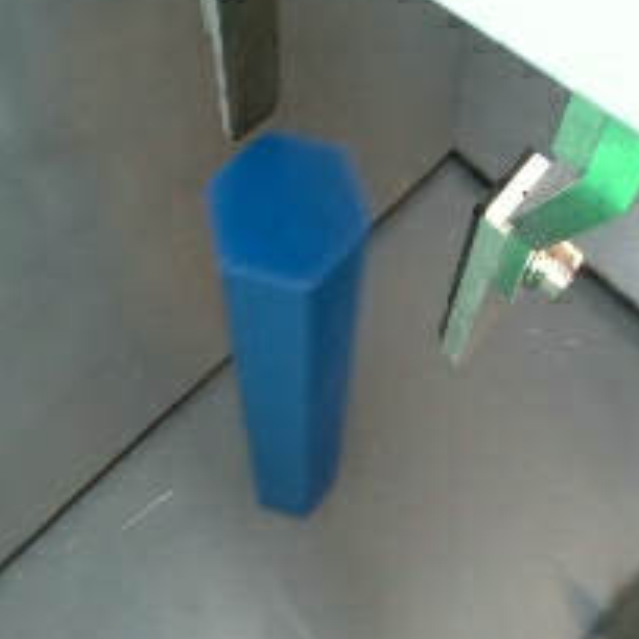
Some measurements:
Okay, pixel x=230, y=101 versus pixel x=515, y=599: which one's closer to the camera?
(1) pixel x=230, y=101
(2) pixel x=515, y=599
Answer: 1
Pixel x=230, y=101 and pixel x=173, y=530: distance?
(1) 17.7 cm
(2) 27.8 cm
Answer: 1
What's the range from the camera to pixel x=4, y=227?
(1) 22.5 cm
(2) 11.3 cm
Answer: 1
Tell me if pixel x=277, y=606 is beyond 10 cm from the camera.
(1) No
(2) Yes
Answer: 2
